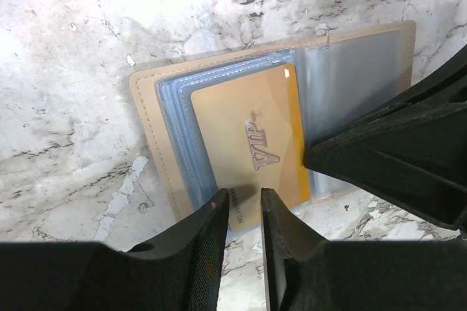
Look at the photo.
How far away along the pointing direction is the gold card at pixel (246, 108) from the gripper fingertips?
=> I'd say 31 millimeters.
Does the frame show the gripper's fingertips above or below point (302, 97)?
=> In the frame, the gripper's fingertips are below point (302, 97).
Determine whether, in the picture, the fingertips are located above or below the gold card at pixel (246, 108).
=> The fingertips appear below the gold card at pixel (246, 108) in the picture.
